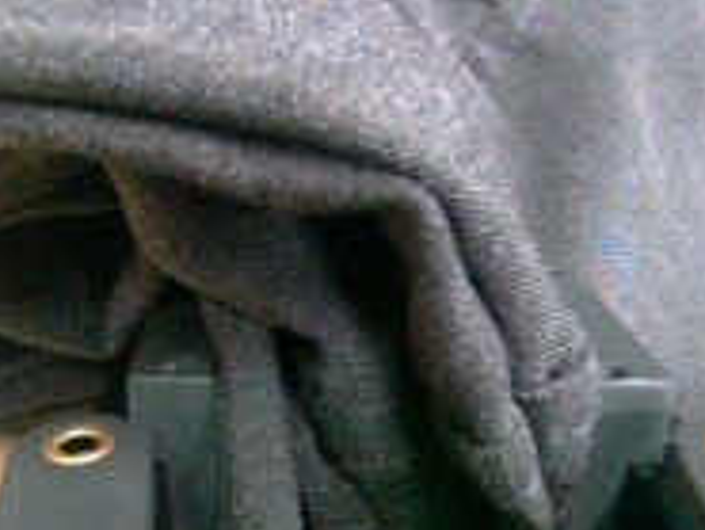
**Question:** what is the distance from camera to the surface at (699, 169) minus the distance to the surface at (32, 516)
Measure in m.
**Answer:** 0.074

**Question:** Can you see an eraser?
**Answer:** nope

**Question:** Please report the distance between the lens and the surface at (181, 127). Measure in m.
**Answer:** 0.063

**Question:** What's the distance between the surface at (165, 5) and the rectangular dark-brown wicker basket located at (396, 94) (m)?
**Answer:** not in this picture

**Question:** From the viewpoint of this shot, is the grey cloth located at (268, 104) under 0.046 meters away?
**Answer:** nope

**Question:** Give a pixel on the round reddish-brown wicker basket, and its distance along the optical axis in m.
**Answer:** not in this picture

